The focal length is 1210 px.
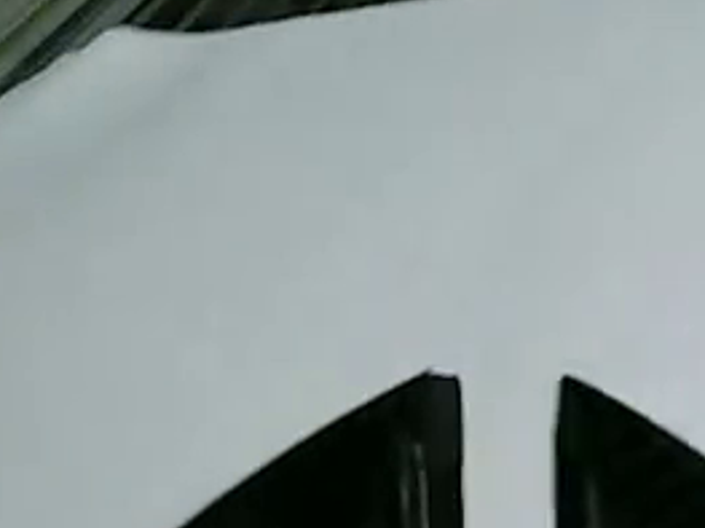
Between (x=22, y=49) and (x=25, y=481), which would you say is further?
(x=22, y=49)

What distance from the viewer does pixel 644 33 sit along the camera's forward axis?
0.42 m

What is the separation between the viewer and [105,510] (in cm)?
35.0

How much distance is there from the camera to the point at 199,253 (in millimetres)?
429

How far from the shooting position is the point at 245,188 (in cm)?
44.8

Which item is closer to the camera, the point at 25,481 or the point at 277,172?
the point at 25,481

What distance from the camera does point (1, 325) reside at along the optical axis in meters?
0.45

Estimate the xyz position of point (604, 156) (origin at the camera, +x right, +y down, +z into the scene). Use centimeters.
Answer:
(7.9, -3.4, 37.6)

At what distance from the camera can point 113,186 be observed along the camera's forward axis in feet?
1.62

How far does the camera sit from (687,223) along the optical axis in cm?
33.5

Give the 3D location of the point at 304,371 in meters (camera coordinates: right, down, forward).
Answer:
(-0.014, 0.031, 0.359)

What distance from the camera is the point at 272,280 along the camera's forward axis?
1.309 feet

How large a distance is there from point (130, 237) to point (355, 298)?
12.1 centimetres

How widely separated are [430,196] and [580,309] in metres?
0.09

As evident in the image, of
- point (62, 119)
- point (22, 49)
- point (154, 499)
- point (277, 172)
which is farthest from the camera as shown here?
point (22, 49)

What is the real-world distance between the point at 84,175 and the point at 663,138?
255 millimetres

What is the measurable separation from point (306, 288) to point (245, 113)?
5.18 inches

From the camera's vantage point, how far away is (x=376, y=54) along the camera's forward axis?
49.4cm

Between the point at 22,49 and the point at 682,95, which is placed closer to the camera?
the point at 682,95

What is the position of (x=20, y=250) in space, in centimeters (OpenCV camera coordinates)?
(-12.7, -0.6, 49.0)

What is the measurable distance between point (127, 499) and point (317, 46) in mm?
238

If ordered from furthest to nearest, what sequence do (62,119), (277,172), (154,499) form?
(62,119) > (277,172) > (154,499)
